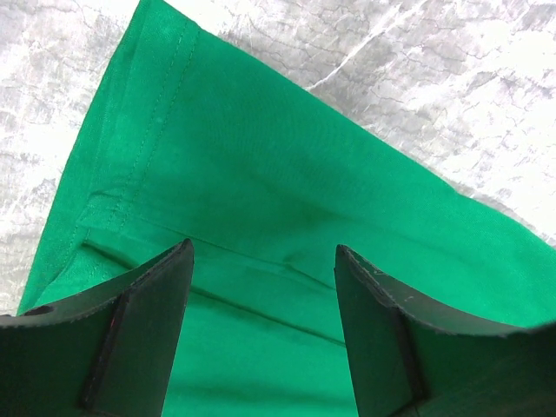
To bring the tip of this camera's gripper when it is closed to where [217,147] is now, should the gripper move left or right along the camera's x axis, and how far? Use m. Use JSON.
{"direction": "left", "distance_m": 0.024}

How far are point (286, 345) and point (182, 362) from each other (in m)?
0.069

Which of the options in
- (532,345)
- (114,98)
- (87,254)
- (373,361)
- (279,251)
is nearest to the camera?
(532,345)

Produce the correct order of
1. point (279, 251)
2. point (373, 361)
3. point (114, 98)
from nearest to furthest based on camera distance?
1. point (373, 361)
2. point (114, 98)
3. point (279, 251)

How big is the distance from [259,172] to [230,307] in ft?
0.291

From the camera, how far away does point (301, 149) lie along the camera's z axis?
0.180 m

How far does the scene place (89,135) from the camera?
0.157m

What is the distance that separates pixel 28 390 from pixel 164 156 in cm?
12.6

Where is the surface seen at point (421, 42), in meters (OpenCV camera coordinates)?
(0.075, -0.087, 0.174)

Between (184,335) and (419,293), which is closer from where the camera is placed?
(419,293)

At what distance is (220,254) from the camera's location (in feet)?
0.643

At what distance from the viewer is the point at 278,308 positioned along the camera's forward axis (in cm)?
22.0

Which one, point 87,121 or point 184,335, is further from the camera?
point 184,335

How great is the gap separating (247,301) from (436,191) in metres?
0.135

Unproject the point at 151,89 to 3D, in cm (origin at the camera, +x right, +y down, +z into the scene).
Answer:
(-5.8, -5.6, 15.6)

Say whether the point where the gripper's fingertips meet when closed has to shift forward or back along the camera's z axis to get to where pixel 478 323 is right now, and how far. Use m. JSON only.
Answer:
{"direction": "back", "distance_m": 0.082}

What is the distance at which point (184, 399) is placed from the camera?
228 millimetres

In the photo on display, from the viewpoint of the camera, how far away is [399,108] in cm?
18.5

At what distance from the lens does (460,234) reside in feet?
0.726

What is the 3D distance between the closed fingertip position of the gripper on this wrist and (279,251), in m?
0.054

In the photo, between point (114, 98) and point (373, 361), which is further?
point (114, 98)

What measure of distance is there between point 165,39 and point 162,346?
127 mm

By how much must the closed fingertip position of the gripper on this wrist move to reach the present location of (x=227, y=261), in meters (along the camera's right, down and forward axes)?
(-0.023, 0.012, 0.049)

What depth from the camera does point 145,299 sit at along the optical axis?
0.322 feet

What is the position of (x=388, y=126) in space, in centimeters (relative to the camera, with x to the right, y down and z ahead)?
(6.2, -4.7, 18.8)

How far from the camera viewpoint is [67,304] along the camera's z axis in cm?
8.0

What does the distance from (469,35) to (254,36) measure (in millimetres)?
114
